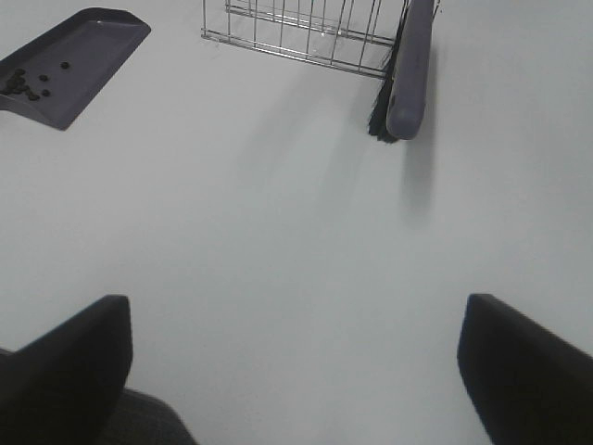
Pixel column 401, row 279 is 0 mm above the table.
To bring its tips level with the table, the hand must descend 244 mm.
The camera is 356 mm above the table.
